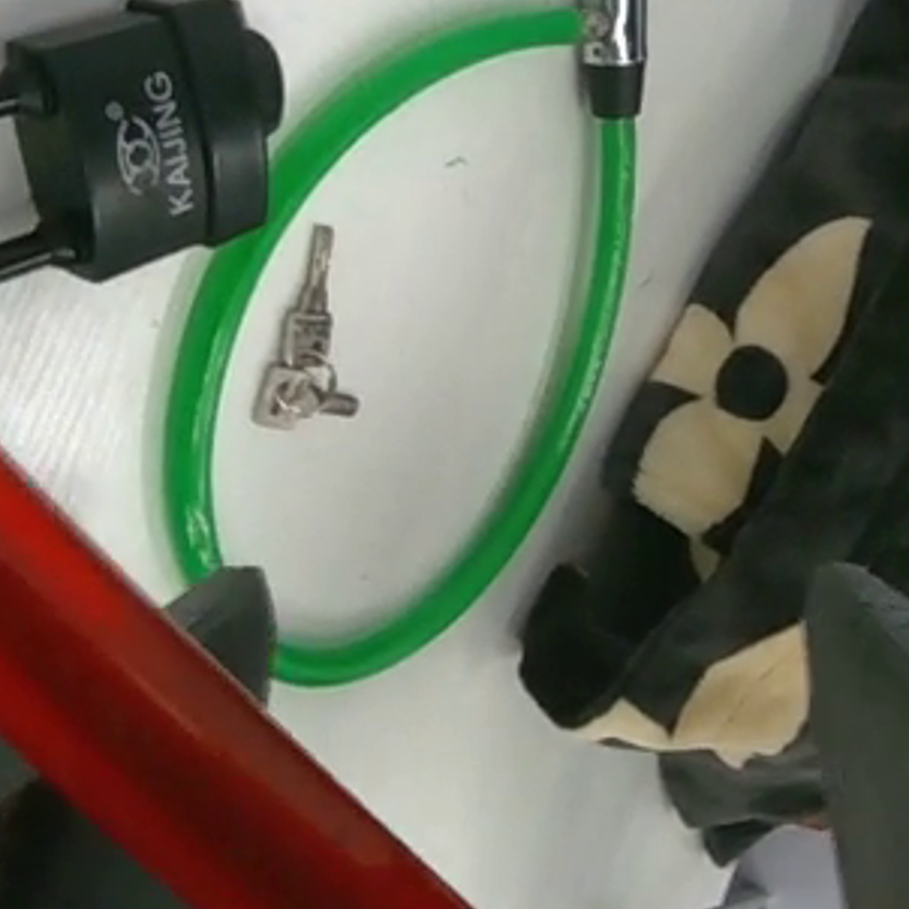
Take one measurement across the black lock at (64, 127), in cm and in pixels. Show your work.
Physical span ~ 5.1 cm
Opposite edges: (36, 36), (111, 274)
Span in the image = sqrt((111 - 36)**2 + (274 - 36)**2) = 250 px
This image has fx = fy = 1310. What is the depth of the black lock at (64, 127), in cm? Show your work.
Depth = focal length * physical span / span in the image = 1310 * 5.1 / 250 = 26.7 cm
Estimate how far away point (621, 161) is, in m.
0.45
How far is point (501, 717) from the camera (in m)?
0.53
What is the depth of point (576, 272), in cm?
47.9
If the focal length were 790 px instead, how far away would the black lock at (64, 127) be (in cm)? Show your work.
Depth = focal length * physical span / span in the image = 790 * 5.1 / 250 = 16.1 cm
